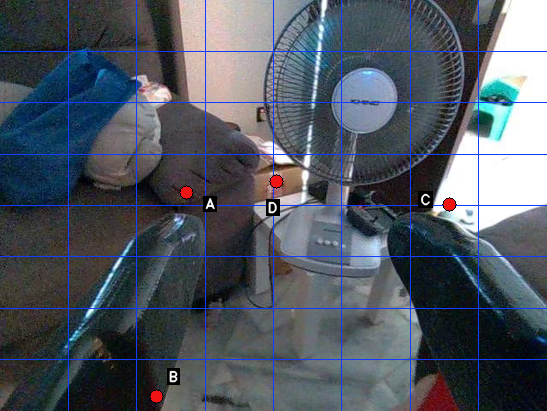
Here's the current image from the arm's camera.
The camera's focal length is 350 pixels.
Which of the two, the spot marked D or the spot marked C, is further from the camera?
I think the spot marked C.
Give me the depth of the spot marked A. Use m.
I'd say 0.807 m.
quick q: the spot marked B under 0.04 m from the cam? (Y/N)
N
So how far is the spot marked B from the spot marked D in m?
My estimate is 1.008 m.
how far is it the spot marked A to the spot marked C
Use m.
Looks like 1.009 m.
